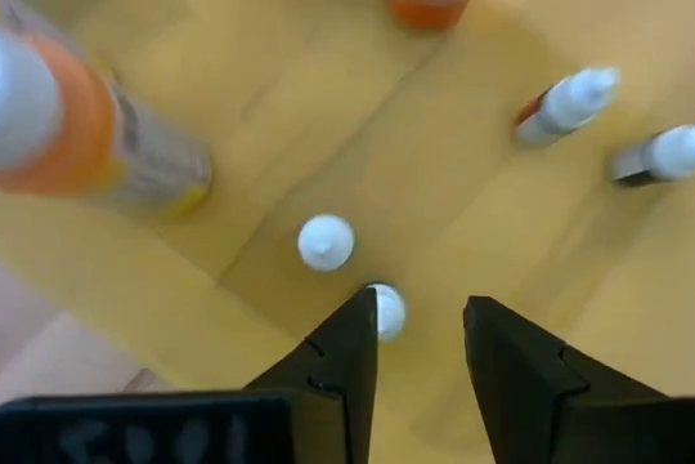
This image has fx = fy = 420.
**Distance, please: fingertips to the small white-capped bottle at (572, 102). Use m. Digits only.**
0.087

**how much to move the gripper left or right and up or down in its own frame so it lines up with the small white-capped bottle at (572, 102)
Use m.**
right: 0.051, up: 0.050

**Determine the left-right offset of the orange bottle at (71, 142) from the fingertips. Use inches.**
left: 3.0

